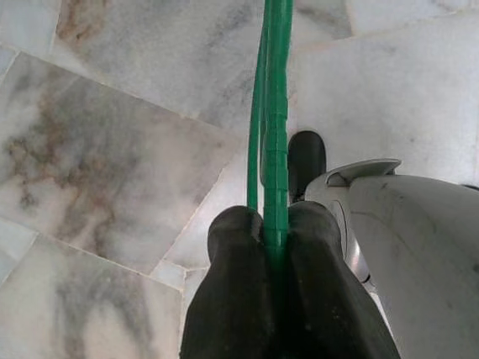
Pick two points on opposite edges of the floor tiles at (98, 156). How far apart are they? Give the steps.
Actual span ≈ 31.7 cm
Opposite edges: (66, 242), (123, 93)
Span in pixels = √((123 − 66)² + (242 − 93)²) = 160 px
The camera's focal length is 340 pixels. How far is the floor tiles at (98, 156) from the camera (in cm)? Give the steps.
Depth = focal length × actual span / span in pixels = 340 × 31.7 / 160 = 67.4 cm
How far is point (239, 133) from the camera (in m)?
0.604
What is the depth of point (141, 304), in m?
0.685
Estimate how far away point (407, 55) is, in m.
0.552
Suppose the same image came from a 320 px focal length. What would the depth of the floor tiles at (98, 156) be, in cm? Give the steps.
Depth = focal length × actual span / span in pixels = 320 × 31.7 / 160 = 63.4 cm
